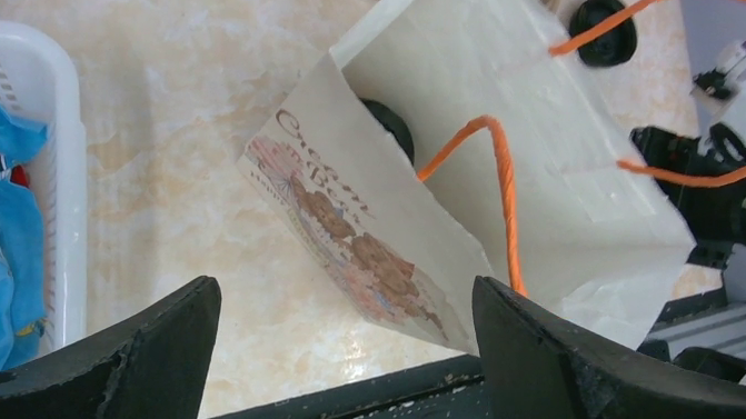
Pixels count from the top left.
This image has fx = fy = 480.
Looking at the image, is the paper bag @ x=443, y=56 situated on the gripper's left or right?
From what I can see, right.

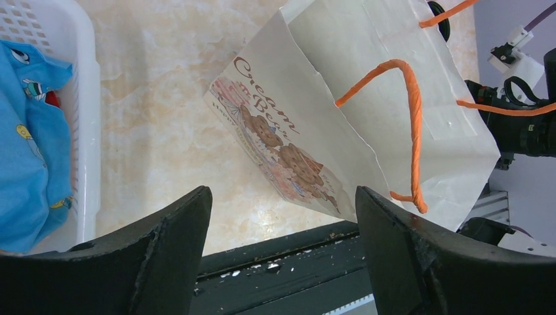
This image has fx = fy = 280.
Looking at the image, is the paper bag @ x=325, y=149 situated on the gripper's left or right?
From what I can see, right.

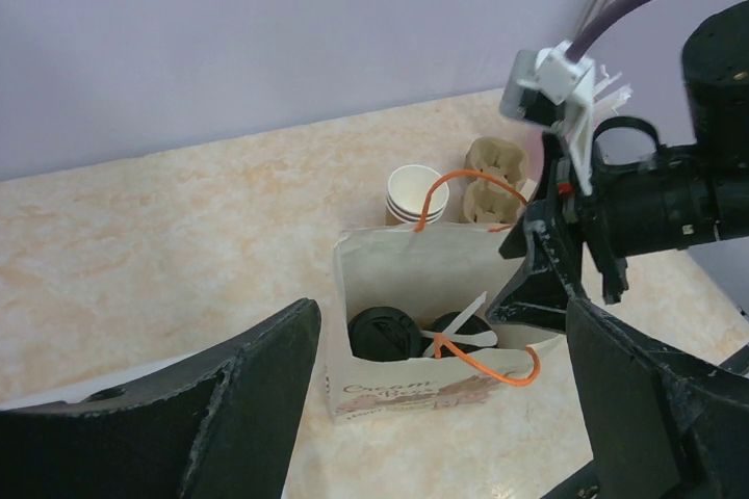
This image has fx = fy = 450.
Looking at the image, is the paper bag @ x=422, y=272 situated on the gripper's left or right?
From what I can see, left.

